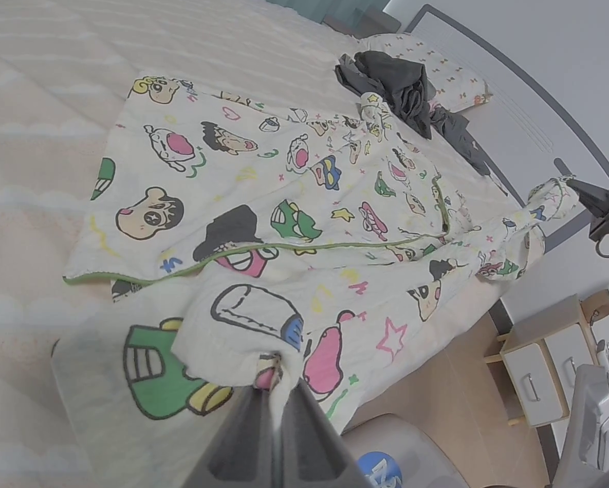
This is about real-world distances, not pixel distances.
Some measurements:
| the spot at (59, 45) → the spot at (141, 194) length | 28.7 centimeters. |
| the spot at (175, 137) → the spot at (402, 110) length | 63.3 centimeters. |
| the spot at (363, 215) → the spot at (431, 24) length | 178.2 centimeters. |
